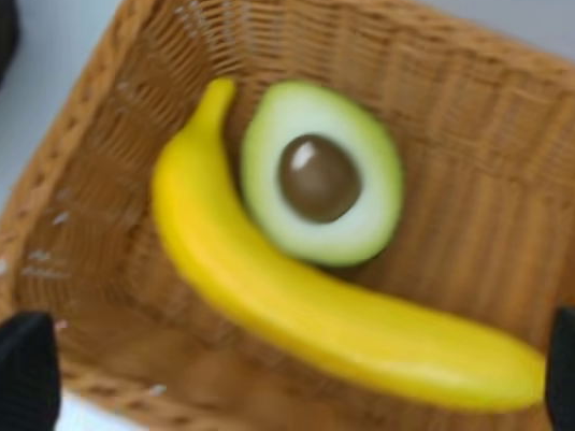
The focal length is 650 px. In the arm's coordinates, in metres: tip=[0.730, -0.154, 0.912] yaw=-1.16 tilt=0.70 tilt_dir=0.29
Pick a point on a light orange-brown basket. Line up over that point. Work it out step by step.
Light orange-brown basket: at (513, 135)
Spot straight below the gripper: (259, 364)
Offset right in the image ≈ 0.121 m
Offset up in the image ≈ 0.105 m
Image right, in the arm's axes = (cos(yaw), sin(yaw)) = (cos(-1.16), sin(-1.16)) = (0.399, -0.917)
Image up, in the arm's axes = (-sin(yaw), cos(yaw)) = (0.917, 0.399)
Move = offset right * image right + offset up * image up = 0.121 * (0.399, -0.917) + 0.105 * (0.917, 0.399) = (0.145, -0.069) m
Goal = tip + move = (0.730, -0.154) + (0.145, -0.069) = (0.875, -0.223) m
Distance to move = sqrt(0.145^2 + (-0.069)^2) = 0.161 m
Lined up to begin with (within 0.02 m)? 0.161 >= 0.02, so no
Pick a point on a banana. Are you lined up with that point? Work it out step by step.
Banana: at (386, 344)
Spot straight below the gripper: (259, 364)
Offset right in the image ≈ 0.048 m
Offset up in the image ≈ 0.007 m
Image right, in the arm's axes = (cos(yaw), sin(yaw)) = (cos(-1.16), sin(-1.16)) = (0.399, -0.917)
Image up, in the arm's axes = (-sin(yaw), cos(yaw)) = (0.917, 0.399)
Move = offset right * image right + offset up * image up = 0.048 * (0.399, -0.917) + 0.007 * (0.917, 0.399) = (0.026, -0.041) m
Goal = tip + move = (0.730, -0.154) + (0.026, -0.041) = (0.756, -0.195) m
Distance to move = sqrt(0.026^2 + (-0.041)^2) = 0.049 m
Lined up (within 0.02 m)? 0.049 >= 0.02, so no
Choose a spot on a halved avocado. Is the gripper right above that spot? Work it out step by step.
Halved avocado: at (321, 162)
Spot straight below the gripper: (259, 364)
Offset right in the image ≈ 0.024 m
Offset up in the image ≈ 0.079 m
Image right, in the arm's axes = (cos(yaw), sin(yaw)) = (cos(-1.16), sin(-1.16)) = (0.399, -0.917)
Image up, in the arm's axes = (-sin(yaw), cos(yaw)) = (0.917, 0.399)
Move = offset right * image right + offset up * image up = 0.024 * (0.399, -0.917) + 0.079 * (0.917, 0.399) = (0.082, 0.010) m
Goal = tip + move = (0.730, -0.154) + (0.082, 0.010) = (0.812, -0.144) m
Distance to move = sqrt(0.082^2 + 0.010^2) = 0.083 m
Lined up (within 0.02 m)? 0.083 >= 0.02, so no
